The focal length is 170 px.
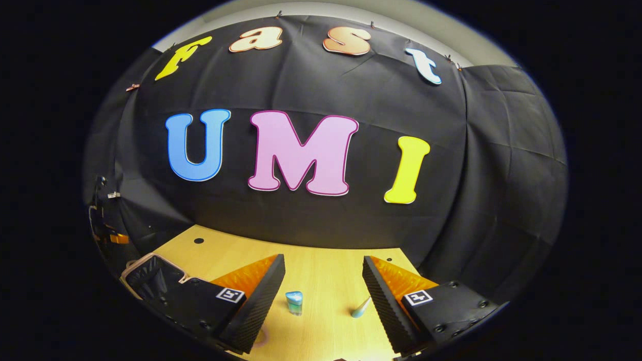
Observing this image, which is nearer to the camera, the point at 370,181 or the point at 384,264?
the point at 384,264

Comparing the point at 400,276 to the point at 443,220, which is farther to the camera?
the point at 443,220

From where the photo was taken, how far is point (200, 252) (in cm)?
48.3

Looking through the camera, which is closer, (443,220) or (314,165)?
(314,165)

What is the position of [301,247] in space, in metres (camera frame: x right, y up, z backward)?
(-0.087, -0.336, -0.671)

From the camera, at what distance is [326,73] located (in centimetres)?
46.2

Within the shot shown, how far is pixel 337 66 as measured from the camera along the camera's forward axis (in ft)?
1.502

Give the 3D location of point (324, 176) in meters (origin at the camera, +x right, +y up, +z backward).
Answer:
(0.010, 0.015, -0.547)

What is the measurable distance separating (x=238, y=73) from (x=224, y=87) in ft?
0.257

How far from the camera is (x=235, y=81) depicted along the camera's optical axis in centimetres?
42.6

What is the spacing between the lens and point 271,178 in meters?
0.536

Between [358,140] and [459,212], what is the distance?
0.661 metres

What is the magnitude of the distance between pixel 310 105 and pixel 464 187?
80.7 centimetres

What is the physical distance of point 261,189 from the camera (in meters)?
0.547

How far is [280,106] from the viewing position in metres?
0.480

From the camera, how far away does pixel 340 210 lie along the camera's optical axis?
59.7cm

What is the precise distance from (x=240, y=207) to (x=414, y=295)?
63.4 cm

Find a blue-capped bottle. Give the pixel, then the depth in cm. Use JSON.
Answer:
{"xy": [293, 303], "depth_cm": 27.3}
